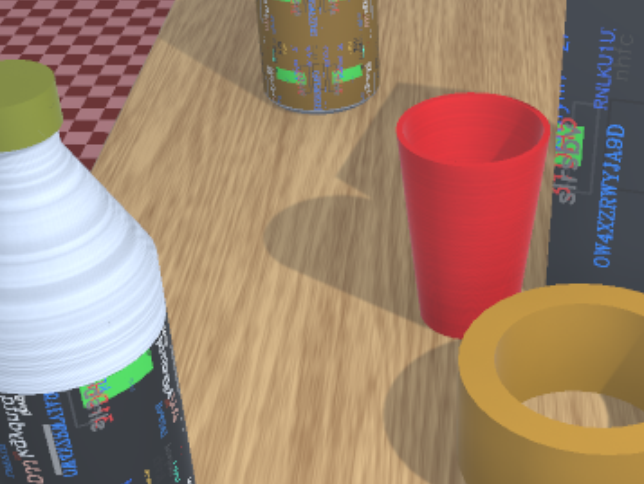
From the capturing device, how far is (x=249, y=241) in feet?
2.081

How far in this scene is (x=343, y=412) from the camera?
51.8 centimetres

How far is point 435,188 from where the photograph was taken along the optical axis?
19.94 inches

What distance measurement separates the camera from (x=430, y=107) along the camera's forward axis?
0.543 metres

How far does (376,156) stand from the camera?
27.62 inches

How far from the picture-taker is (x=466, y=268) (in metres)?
0.528

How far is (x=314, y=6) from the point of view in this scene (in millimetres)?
704

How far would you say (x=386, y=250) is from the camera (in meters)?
0.621

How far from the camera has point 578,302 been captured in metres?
0.496
